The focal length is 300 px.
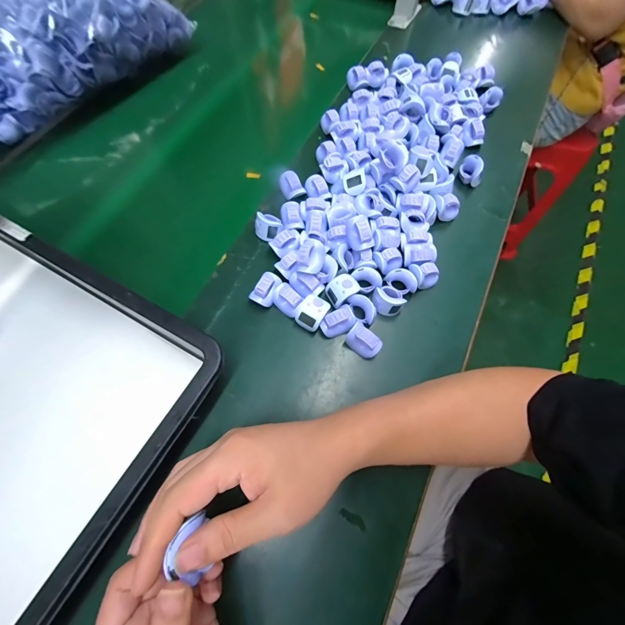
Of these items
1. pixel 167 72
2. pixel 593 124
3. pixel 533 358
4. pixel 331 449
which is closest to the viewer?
pixel 331 449

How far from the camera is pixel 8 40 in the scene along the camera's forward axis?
1.389ft

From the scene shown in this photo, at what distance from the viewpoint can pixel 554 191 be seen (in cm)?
104.7

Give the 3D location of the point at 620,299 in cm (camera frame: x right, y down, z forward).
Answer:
(157.2, -6.6, 153.1)

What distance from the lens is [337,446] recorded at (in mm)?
226

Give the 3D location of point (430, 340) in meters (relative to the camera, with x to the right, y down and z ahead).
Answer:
(0.149, 0.036, 0.379)

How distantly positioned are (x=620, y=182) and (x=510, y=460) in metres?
2.01

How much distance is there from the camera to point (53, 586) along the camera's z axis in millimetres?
212

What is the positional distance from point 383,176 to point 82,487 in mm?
693

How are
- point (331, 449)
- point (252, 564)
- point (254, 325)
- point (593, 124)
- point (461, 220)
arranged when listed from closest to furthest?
point (331, 449) < point (252, 564) < point (254, 325) < point (461, 220) < point (593, 124)

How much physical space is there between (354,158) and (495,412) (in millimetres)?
373

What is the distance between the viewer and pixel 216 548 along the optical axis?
0.618ft

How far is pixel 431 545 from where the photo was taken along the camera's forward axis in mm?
387

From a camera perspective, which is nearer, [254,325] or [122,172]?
[254,325]

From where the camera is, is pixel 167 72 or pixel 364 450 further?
pixel 167 72

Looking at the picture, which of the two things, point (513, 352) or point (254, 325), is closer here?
point (254, 325)

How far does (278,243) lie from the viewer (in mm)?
387

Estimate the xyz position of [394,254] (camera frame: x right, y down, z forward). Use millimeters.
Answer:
(105, -76, 388)

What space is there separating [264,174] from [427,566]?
861 millimetres

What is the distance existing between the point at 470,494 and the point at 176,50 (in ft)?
2.96

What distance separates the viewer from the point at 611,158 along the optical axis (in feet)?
5.14

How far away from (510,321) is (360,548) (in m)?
1.15

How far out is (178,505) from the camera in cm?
18.7
